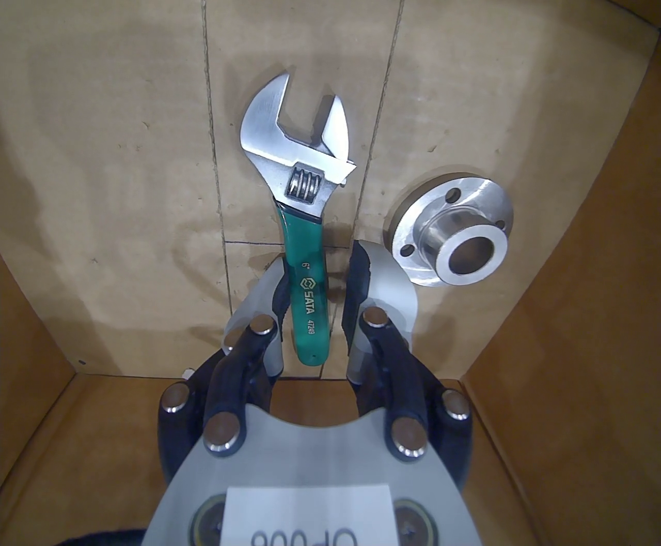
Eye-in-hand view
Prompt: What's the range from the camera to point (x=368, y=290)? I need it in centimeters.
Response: ~9.9 cm.

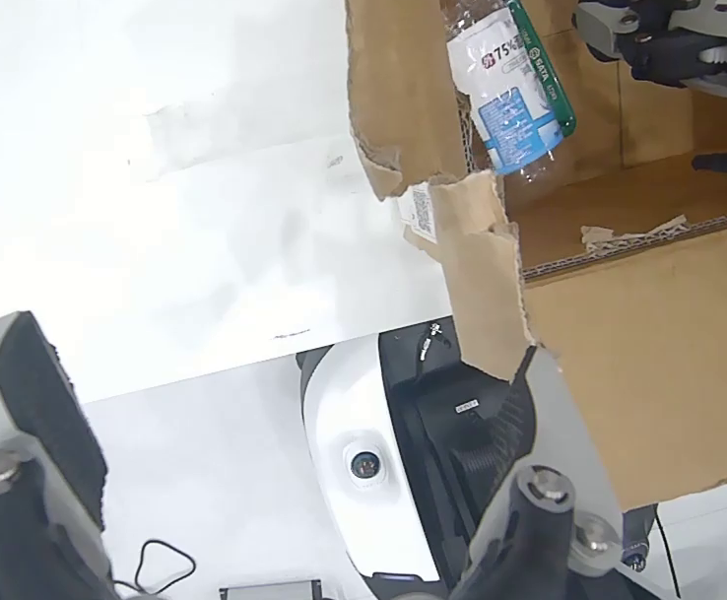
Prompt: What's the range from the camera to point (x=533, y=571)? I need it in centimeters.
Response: ~7.5 cm.

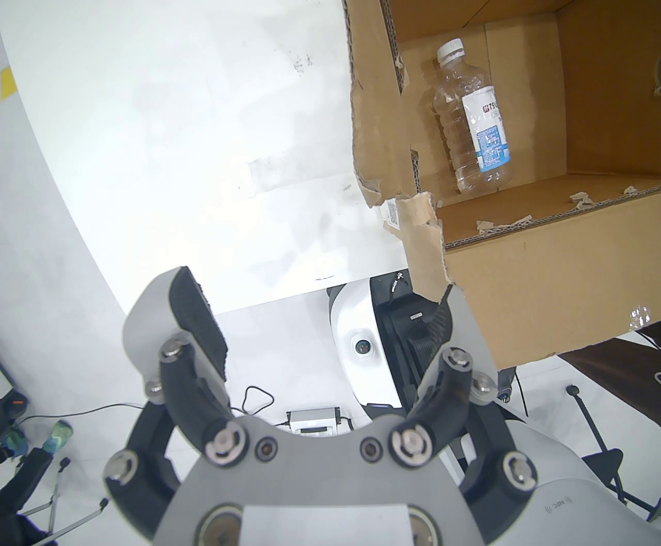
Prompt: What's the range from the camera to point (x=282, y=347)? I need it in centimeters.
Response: ~119.2 cm.

